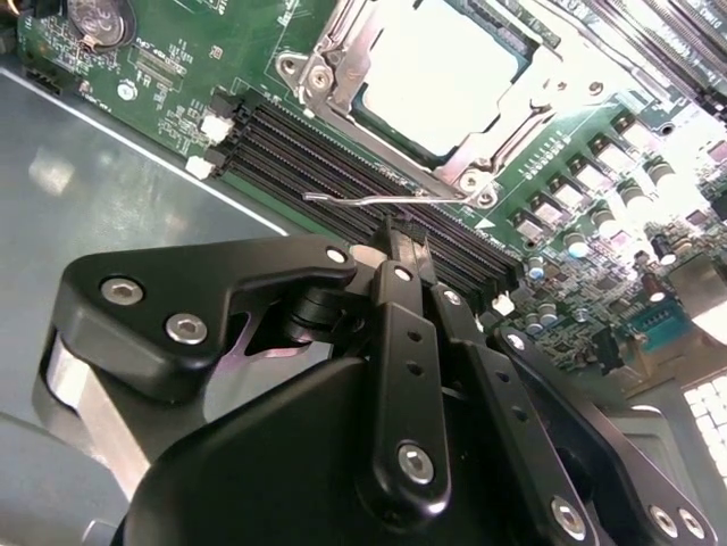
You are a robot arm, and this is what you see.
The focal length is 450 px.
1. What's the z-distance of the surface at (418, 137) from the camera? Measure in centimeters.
16.8 centimeters from the camera.
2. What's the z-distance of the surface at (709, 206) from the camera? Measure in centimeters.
17.7 centimeters from the camera.
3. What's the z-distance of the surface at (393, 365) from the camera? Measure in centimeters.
8.4 centimeters from the camera.
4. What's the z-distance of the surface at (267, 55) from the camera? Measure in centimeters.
16.4 centimeters from the camera.
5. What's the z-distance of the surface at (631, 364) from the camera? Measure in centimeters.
21.1 centimeters from the camera.
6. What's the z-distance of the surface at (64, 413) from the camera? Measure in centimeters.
7.8 centimeters from the camera.
